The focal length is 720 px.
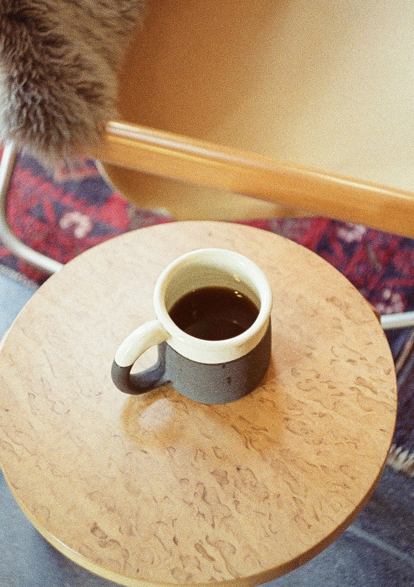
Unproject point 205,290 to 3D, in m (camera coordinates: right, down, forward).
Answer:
(0.00, 0.00, 0.71)

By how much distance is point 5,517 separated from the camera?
111cm

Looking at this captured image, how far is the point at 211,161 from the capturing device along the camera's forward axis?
77cm

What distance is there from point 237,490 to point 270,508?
3cm

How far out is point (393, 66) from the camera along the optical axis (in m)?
0.99

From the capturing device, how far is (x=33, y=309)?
804mm

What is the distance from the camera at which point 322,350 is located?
0.76 meters

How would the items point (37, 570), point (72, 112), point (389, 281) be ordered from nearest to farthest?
point (72, 112) < point (37, 570) < point (389, 281)

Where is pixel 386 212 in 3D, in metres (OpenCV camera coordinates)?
(0.19, -0.09, 0.75)

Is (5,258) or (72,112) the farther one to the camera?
(5,258)

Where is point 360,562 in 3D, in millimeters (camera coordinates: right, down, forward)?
(221, 385, 1044)

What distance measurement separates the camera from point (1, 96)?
81cm

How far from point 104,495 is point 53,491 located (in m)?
0.05

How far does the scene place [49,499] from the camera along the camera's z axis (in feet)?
2.26

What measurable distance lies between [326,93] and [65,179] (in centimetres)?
63

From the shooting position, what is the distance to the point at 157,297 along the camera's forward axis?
662 mm

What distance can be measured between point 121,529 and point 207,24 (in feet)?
2.42

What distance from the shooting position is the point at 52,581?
106 centimetres

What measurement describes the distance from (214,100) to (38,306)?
0.40 m

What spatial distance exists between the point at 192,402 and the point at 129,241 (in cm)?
22

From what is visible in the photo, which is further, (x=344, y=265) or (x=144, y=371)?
(x=344, y=265)

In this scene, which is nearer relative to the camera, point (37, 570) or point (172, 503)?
point (172, 503)

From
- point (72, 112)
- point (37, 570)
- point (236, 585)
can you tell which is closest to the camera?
point (236, 585)
